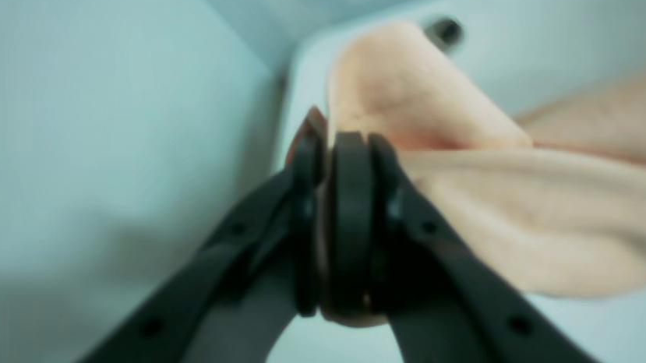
(1) Give me the range from the camera to the spot at pixel x=365, y=211.
A. 93 mm
B. 49 mm
C. 26 mm
Solution: A
(2) Give me the range from the camera to the spot at pixel x=197, y=317.
A. 121 mm
B. 64 mm
Solution: B
(3) Give me the range from the camera to the spot at pixel x=438, y=236.
A. 158 mm
B. 83 mm
Solution: B
(4) Give me the range from the camera to the spot at pixel x=194, y=347.
A. 61 mm
B. 42 mm
Solution: A
(5) Give me the range from the camera to the spot at pixel x=639, y=331.
A. 1155 mm
B. 295 mm
C. 584 mm
D. 2286 mm
Solution: B
(6) Give me the range from the camera to the spot at pixel x=354, y=337.
A. 594 mm
B. 277 mm
C. 406 mm
Solution: C
(7) How far does the spot at pixel x=221, y=272 lie from the point of view of this shot?
A. 135 mm
B. 73 mm
C. 252 mm
Solution: B
